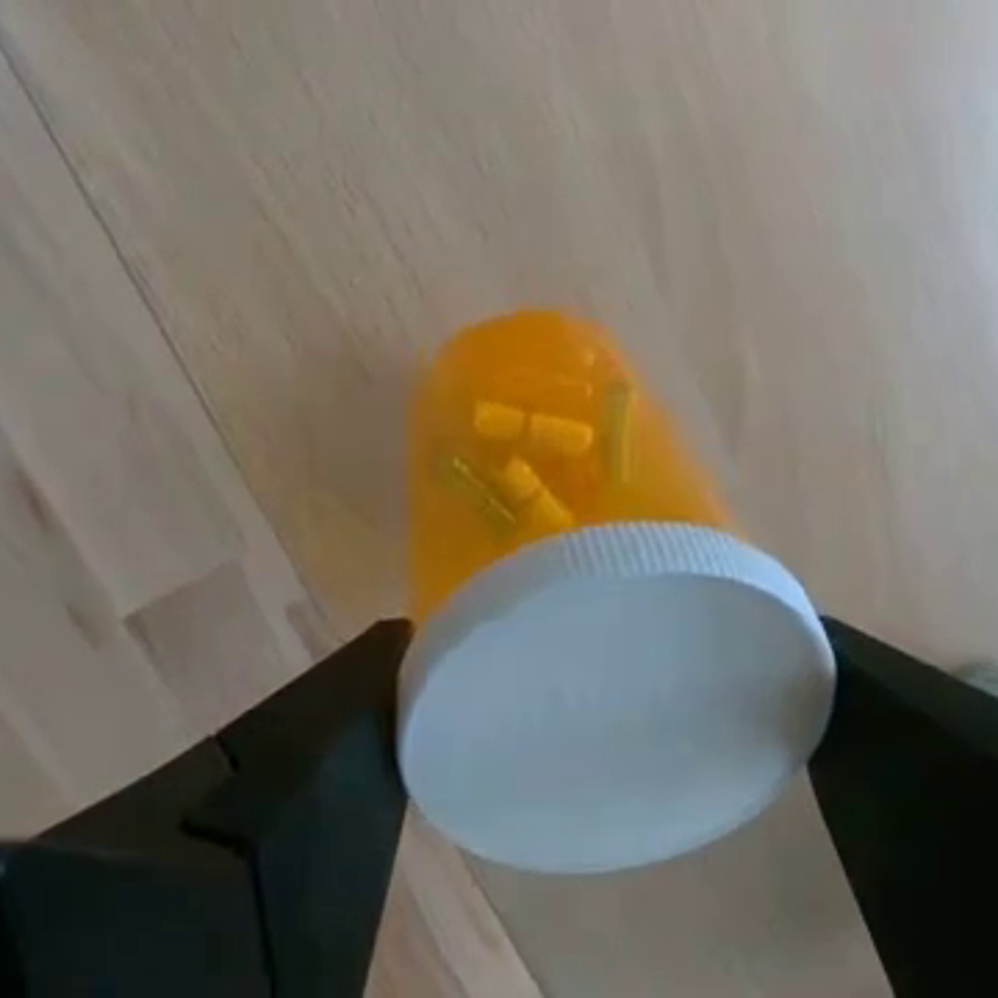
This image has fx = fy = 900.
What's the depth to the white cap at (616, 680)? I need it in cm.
It's roughly 8.6 cm from the lens.
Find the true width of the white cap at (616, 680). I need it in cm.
Around 4.4 cm across.
